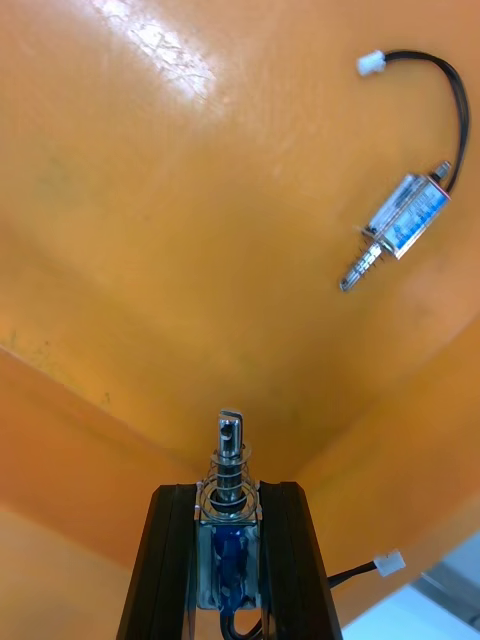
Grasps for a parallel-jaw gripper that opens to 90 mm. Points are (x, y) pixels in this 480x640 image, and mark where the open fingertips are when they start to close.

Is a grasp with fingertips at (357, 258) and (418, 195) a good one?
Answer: No

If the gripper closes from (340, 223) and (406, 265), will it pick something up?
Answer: Yes

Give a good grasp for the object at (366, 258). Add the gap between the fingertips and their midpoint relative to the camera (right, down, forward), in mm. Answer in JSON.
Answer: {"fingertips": [[347, 209], [409, 260]], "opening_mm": 36, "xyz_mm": [62, -31, 164]}

